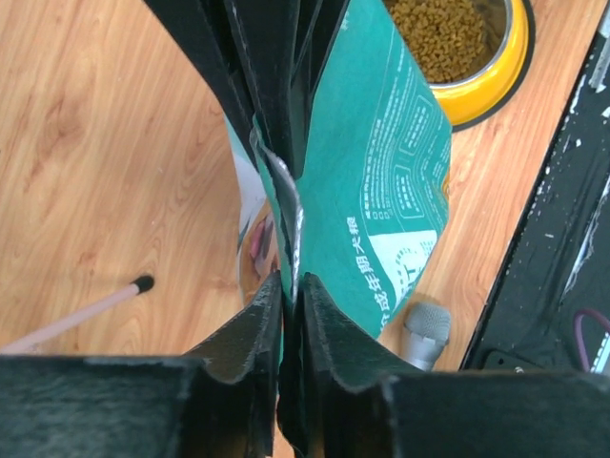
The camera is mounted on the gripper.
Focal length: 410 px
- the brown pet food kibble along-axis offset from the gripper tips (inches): 14.3
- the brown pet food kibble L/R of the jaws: right
